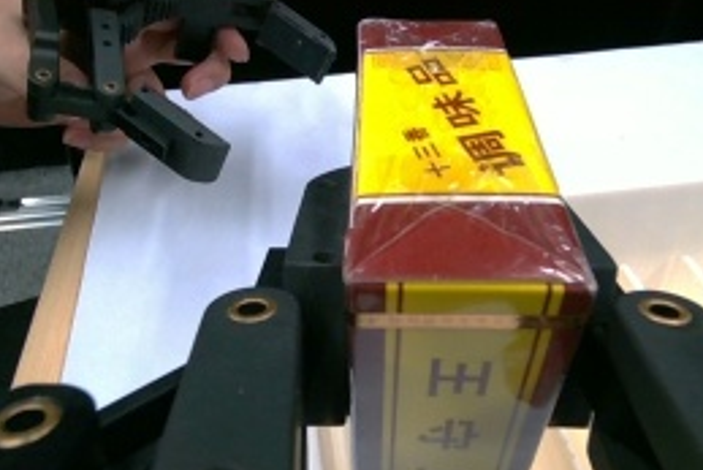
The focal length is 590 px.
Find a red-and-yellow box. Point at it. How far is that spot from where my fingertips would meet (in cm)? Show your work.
Where the fingertips would meet: at (420, 232), depth ≈ 11.2 cm
Red-and-yellow box: at (468, 278), depth ≈ 6.8 cm
Ahead = object depth - fingertip depth = 6.8 - 11.2 = -4.4 cm
Right of the fingertips ≈ 0.2 cm
Down from the fingertips ≈ 0.3 cm
Straight-line distance = √(ahead² + right² + down²) = √((-4.4)² + 0.2² + 0.3²) = 4.4 cm
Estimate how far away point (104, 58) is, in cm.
22.0
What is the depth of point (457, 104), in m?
0.095
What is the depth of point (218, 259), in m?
0.300
